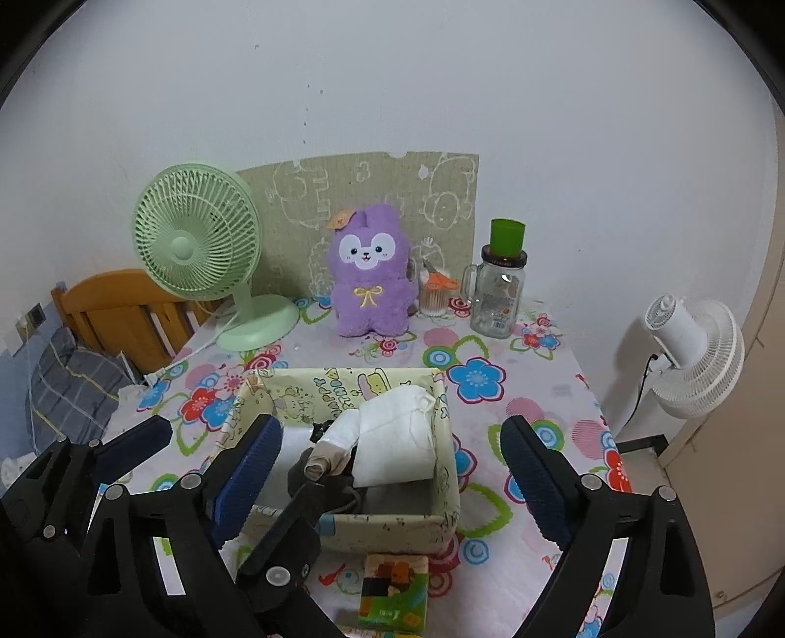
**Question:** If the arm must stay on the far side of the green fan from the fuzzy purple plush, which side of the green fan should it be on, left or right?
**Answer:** left

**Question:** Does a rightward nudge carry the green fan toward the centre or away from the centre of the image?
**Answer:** toward the centre

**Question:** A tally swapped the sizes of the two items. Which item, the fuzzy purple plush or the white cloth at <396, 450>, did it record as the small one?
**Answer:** the fuzzy purple plush

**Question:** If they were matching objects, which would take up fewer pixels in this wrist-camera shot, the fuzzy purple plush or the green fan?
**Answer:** the fuzzy purple plush

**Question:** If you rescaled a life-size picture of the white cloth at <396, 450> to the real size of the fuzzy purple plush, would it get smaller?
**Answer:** no

